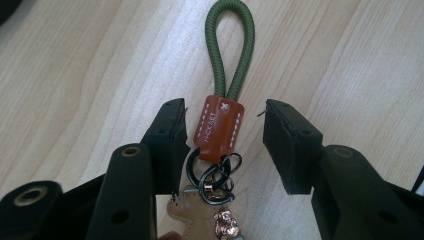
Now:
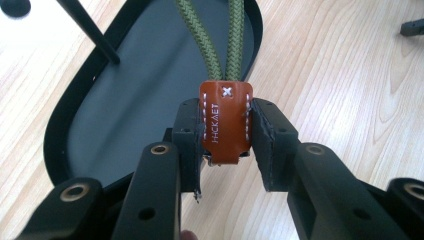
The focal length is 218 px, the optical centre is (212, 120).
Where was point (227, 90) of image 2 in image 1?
moved
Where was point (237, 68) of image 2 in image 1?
moved
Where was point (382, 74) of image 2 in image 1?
out of view
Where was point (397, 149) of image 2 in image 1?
out of view
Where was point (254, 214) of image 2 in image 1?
[131, 74]
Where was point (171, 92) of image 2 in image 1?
out of view
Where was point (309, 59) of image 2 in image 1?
out of view
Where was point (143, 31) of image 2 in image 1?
out of view
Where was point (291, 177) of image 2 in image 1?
on the gripper
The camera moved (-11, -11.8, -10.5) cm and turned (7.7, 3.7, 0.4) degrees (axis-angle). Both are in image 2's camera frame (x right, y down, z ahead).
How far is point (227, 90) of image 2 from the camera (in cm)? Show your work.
In image 1: it moved, so can't triangulate
Depth by eye ~ 9.6 cm
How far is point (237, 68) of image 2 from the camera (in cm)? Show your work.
In image 1: it moved, so can't triangulate
Depth by eye ~ 10.3 cm
